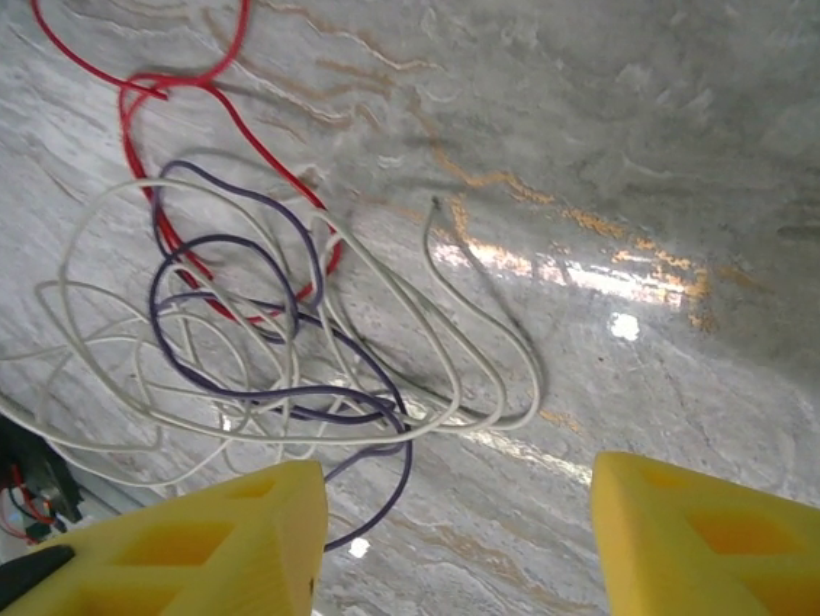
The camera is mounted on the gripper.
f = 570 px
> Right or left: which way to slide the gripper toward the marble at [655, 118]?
right
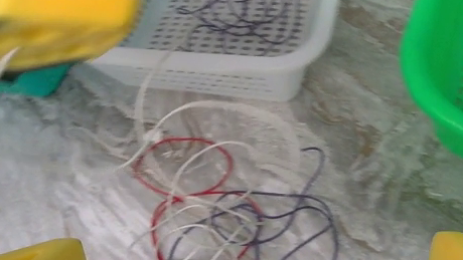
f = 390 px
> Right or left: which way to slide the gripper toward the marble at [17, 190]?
left
